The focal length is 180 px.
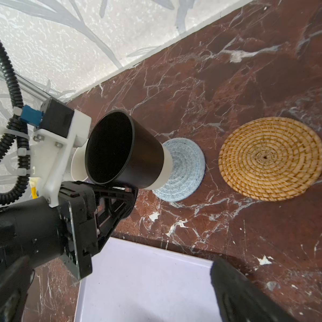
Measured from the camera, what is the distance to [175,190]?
1.053 feet

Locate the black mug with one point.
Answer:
(126, 150)

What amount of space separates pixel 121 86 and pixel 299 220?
448mm

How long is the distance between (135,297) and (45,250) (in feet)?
0.740

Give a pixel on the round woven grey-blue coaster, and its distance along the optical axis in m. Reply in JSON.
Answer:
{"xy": [185, 173], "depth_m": 0.321}

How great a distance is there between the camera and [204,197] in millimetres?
301

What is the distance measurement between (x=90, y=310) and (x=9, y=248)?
0.308 m

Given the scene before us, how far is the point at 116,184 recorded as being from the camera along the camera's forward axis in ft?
0.681

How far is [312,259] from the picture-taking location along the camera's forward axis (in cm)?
23.0

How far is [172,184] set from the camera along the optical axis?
327mm

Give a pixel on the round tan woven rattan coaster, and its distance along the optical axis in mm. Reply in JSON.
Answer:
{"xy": [271, 157], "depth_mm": 273}

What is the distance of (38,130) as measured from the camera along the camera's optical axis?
0.457 feet

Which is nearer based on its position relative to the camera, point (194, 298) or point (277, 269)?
point (277, 269)

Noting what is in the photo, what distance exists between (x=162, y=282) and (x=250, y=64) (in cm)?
34.9

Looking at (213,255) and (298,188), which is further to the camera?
(213,255)

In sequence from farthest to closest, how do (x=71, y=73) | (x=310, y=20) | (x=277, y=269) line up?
1. (x=71, y=73)
2. (x=310, y=20)
3. (x=277, y=269)

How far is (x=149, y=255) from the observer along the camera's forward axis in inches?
12.19

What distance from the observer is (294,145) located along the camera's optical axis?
266mm

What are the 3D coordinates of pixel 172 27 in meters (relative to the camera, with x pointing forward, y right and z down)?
(0.453, 0.021, -0.298)

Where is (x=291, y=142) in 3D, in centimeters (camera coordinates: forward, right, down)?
(26.8, 15.3, -2.1)
